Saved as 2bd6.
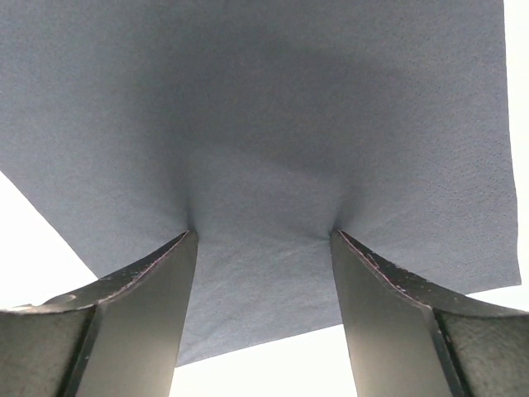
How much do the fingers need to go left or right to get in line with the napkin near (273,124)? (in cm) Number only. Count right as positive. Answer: 0.4
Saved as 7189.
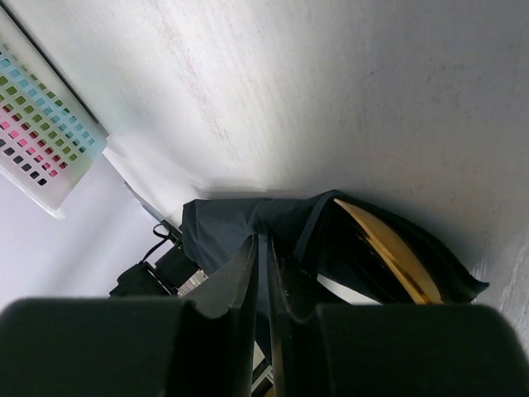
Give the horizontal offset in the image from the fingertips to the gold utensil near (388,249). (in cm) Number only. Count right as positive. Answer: 3.3
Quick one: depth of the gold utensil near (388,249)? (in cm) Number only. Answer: 8.2
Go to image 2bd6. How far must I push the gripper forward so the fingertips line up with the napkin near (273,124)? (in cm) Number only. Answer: 2.0
